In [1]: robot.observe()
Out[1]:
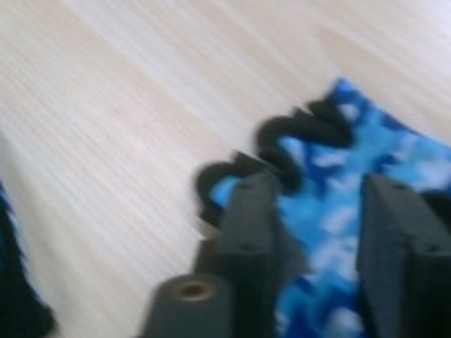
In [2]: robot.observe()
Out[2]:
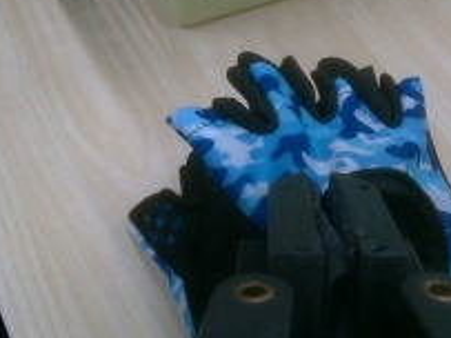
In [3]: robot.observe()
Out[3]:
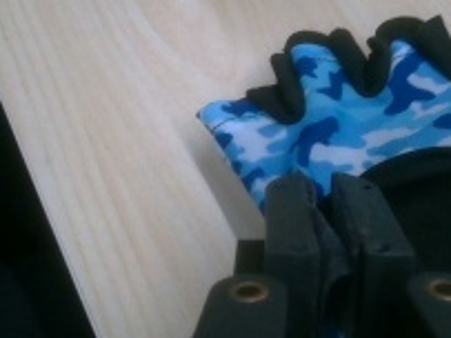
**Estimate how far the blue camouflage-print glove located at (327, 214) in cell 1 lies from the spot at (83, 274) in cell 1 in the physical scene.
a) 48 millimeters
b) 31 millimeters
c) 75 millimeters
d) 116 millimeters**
c)

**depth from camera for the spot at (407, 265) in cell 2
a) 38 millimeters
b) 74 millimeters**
b)

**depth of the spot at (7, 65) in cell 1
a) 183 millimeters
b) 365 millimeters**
a)

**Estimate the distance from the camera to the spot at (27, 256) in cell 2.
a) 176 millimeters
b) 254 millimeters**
a)

